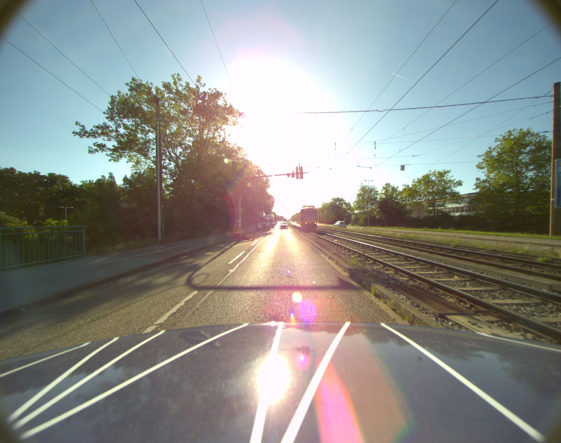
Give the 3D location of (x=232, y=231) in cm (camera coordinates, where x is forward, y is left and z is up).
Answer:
(3041, 762, -126)

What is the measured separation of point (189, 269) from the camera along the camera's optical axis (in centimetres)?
741

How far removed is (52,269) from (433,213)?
4917 cm

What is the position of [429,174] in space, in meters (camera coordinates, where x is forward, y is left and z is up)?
(38.73, -28.98, 9.67)

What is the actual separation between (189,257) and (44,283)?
5.05m

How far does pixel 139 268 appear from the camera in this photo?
282 inches

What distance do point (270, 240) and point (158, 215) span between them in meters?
8.67

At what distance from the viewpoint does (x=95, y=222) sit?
1324 centimetres

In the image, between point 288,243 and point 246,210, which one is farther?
point 246,210

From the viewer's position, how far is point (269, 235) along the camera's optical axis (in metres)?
22.6

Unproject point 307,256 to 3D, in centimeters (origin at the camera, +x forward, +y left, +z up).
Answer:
(896, -117, -149)

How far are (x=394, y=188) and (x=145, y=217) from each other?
51.5 metres

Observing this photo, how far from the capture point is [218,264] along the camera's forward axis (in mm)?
8026

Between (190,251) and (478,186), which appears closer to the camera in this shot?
(190,251)

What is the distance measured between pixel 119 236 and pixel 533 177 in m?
43.7

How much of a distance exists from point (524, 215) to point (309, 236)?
30.7 meters

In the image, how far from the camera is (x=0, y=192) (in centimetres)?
3719

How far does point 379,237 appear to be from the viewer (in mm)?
17285

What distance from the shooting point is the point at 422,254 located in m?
9.06

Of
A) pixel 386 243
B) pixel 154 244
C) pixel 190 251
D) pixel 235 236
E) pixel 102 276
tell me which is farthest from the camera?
pixel 235 236

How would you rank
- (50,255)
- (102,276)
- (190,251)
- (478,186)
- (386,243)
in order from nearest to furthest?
(102,276) < (50,255) < (190,251) < (386,243) < (478,186)

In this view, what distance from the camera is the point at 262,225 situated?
38108 millimetres
